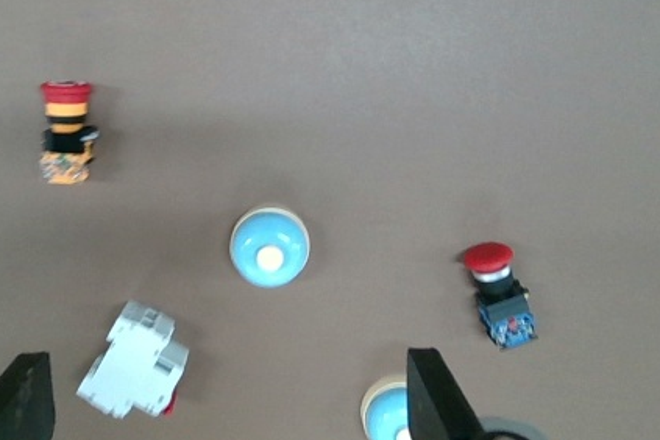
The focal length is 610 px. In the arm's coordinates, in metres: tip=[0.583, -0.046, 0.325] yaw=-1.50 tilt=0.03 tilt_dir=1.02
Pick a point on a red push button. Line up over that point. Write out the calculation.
Red push button: at (496, 294)
Going straight down, the gripper lands at: (261, 175)
Gap right in the image ≈ 0.184 m
Gap up in the image ≈ -0.092 m
Image right, in the arm's axes = (cos(yaw), sin(yaw)) = (cos(-1.50), sin(-1.50)) = (0.071, -0.997)
Image up, in the arm's axes = (-sin(yaw), cos(yaw)) = (0.997, 0.071)
Move = gap right * image right + gap up * image up = 0.184 * (0.071, -0.997) + (-0.092) * (0.997, 0.071) = (-0.079, -0.190) m
New position = tip + move = (0.583, -0.046) + (-0.079, -0.190) = (0.504, -0.236) m
Length of the move = sqrt((-0.079)^2 + (-0.190)^2) = 0.206 m
Lined up already (within 0.02 m)? 0.206 >= 0.02, so no
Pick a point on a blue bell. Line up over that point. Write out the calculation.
Blue bell: at (270, 247)
Going straight down, the gripper lands at: (261, 175)
Gap right in the image ≈ 0.007 m
Gap up in the image ≈ -0.049 m
Image right, in the arm's axes = (cos(yaw), sin(yaw)) = (cos(-1.50), sin(-1.50)) = (0.071, -0.997)
Image up, in the arm's axes = (-sin(yaw), cos(yaw)) = (0.997, 0.071)
Move = gap right * image right + gap up * image up = 0.007 * (0.071, -0.997) + (-0.049) * (0.997, 0.071) = (-0.048, -0.010) m
New position = tip + move = (0.583, -0.046) + (-0.048, -0.010) = (0.535, -0.056) m
Length of the move = sqrt((-0.048)^2 + (-0.010)^2) = 0.049 m
Lined up already (within 0.02 m)? 0.049 >= 0.02, so no
